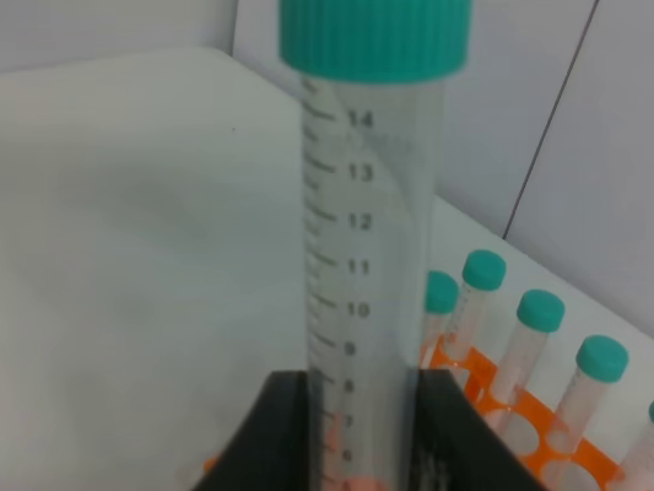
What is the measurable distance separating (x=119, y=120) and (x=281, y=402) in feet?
1.96

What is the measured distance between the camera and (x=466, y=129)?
0.61 m

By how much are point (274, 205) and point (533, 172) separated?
0.20m

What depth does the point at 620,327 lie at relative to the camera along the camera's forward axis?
56.1 cm

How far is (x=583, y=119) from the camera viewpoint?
1.729 ft

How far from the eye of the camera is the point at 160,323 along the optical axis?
471mm

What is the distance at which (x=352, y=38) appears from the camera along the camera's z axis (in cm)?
7.0

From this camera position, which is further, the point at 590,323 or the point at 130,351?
the point at 590,323

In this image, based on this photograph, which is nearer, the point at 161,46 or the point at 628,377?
the point at 628,377

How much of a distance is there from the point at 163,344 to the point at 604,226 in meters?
0.32

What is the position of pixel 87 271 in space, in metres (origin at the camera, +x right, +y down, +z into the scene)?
(-0.157, 0.017, 0.494)

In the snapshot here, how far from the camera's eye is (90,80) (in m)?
0.70

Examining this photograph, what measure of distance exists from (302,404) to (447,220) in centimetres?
54.5

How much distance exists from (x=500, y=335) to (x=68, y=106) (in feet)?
1.35

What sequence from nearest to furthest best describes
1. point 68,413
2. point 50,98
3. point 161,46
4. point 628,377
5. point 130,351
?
point 68,413, point 130,351, point 628,377, point 50,98, point 161,46

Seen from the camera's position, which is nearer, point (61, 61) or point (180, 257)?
point (180, 257)

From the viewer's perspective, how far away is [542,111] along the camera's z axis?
0.55m

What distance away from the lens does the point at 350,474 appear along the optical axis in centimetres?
10.0

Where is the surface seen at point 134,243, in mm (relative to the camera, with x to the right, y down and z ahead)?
(-135, -1, 527)

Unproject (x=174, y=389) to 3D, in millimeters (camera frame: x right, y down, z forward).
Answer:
(-87, 83, 433)

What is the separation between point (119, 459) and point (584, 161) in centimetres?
48.9

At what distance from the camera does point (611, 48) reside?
49.1 centimetres

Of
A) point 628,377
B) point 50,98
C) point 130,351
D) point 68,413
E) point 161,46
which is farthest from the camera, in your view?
point 161,46
